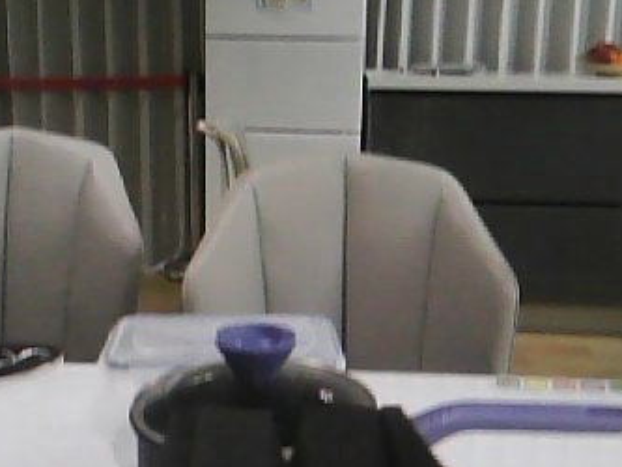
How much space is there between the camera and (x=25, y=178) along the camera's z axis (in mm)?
1568

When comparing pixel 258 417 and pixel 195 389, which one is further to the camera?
pixel 195 389

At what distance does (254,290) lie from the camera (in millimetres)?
1348

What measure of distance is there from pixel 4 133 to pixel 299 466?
1606mm

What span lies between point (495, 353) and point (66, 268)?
28.29 inches

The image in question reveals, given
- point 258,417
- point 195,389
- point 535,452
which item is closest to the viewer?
point 258,417

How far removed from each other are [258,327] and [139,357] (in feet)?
0.49

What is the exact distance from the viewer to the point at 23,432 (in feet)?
2.59

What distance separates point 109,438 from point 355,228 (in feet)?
2.25

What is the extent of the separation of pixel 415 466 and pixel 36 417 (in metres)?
0.77

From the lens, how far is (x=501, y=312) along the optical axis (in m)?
1.27

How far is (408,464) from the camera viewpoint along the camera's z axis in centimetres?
10.4

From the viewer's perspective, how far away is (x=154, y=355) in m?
0.76

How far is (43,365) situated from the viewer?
945mm

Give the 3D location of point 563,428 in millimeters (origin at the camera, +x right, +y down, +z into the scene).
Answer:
(164, 127, 610)

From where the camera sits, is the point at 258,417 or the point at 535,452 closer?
the point at 258,417

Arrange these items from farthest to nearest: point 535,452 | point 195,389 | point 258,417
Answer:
point 535,452, point 195,389, point 258,417

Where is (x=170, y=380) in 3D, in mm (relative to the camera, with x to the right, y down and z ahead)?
(-101, 105, 658)

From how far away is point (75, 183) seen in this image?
1548 mm

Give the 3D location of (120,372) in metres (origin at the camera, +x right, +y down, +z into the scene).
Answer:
(-0.155, 0.114, 0.745)

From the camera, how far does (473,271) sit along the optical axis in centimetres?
130.0

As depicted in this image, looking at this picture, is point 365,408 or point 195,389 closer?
point 365,408

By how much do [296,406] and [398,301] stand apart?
0.76m
